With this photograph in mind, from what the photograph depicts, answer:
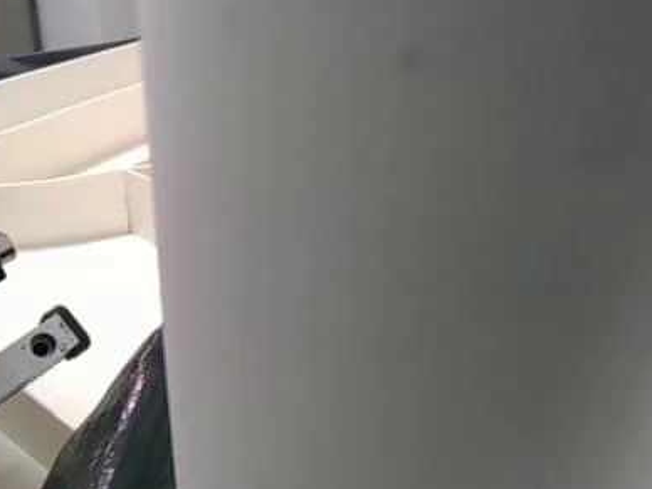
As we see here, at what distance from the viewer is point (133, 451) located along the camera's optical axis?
0.204ft

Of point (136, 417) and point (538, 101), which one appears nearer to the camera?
point (538, 101)

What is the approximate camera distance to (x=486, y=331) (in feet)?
0.15

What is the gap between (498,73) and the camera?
40mm

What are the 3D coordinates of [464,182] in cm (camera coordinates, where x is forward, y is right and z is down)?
(4.3, 0.9, -0.4)

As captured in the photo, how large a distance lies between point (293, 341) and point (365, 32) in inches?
0.87

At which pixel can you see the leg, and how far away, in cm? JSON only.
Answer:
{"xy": [486, 254], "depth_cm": 4.4}

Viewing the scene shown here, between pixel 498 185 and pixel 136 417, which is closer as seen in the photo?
pixel 498 185

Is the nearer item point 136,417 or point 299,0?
point 299,0

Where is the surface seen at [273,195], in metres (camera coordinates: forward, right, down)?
(0.046, -0.004, -0.003)

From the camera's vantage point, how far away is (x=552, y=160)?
0.137ft

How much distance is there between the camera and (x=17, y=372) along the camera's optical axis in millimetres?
161

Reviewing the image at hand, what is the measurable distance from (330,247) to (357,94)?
0.01 meters

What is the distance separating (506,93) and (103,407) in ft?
0.16

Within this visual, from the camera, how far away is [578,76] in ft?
0.13

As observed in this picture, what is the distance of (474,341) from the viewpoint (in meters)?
0.05

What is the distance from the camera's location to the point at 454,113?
0.136ft
